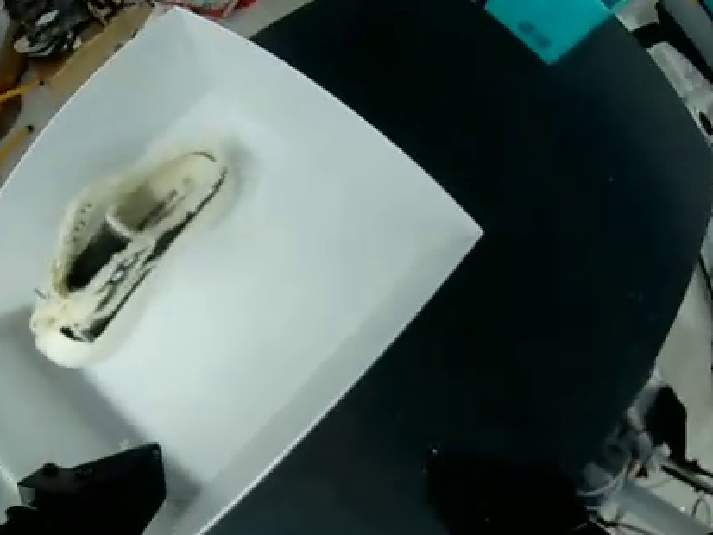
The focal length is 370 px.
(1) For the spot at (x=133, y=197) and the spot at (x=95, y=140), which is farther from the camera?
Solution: The spot at (x=133, y=197)
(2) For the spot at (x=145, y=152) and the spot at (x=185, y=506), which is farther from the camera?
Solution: The spot at (x=145, y=152)
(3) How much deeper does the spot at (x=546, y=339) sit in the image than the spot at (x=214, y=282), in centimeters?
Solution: About 5.3cm
